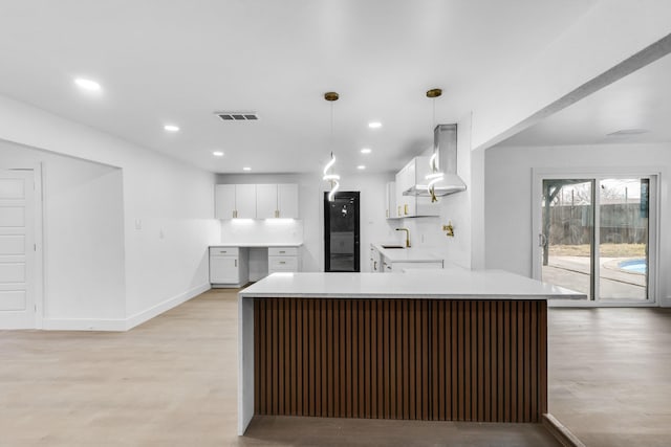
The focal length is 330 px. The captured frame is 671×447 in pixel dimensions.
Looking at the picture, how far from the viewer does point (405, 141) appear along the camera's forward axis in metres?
4.29

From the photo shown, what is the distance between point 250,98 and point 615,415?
11.9 ft

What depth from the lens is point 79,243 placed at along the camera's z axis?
4070 millimetres

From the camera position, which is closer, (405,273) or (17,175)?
(405,273)

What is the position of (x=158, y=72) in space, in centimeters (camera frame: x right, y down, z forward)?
(-124, -106, 230)

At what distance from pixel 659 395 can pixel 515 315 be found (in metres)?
1.48

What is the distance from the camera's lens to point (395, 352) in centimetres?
227

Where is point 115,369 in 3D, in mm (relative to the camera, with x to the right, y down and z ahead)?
(-2015, 1337, 3014)

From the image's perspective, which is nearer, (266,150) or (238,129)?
(238,129)

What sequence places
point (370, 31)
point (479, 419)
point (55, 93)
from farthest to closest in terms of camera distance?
point (55, 93), point (479, 419), point (370, 31)

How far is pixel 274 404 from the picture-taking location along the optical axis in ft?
7.59

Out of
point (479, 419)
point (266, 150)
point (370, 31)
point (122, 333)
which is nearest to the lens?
point (370, 31)

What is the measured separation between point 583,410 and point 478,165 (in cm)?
217

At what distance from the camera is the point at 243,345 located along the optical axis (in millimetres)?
2123

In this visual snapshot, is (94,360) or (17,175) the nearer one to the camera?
(94,360)

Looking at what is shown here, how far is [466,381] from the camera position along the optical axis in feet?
7.33

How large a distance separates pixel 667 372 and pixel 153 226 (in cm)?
591

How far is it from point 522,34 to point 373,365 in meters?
2.25

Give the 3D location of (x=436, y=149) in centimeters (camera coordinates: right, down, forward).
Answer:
(111, -82, 361)

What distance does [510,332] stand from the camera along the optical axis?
221cm

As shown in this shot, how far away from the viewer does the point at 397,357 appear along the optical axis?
7.44 ft

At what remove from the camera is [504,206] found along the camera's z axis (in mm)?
4781

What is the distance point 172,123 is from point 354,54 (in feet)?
7.46
